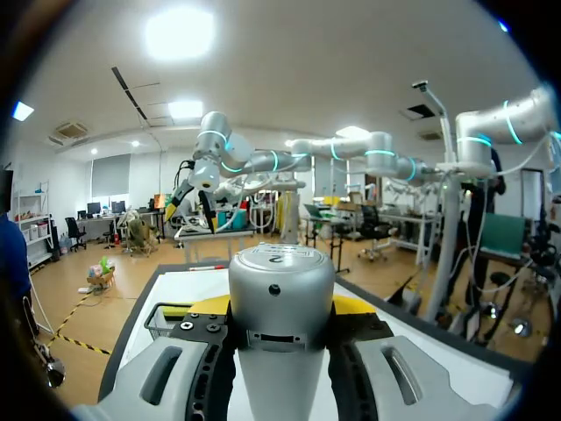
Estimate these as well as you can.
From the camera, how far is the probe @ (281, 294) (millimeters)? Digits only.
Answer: 67
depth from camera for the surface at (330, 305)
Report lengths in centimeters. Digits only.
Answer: 7.9
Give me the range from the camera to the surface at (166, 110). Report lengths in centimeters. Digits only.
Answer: 235.2
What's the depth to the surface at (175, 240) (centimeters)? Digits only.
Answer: 407.9
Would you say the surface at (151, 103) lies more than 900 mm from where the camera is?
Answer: Yes.
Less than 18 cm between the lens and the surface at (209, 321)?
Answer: Yes.
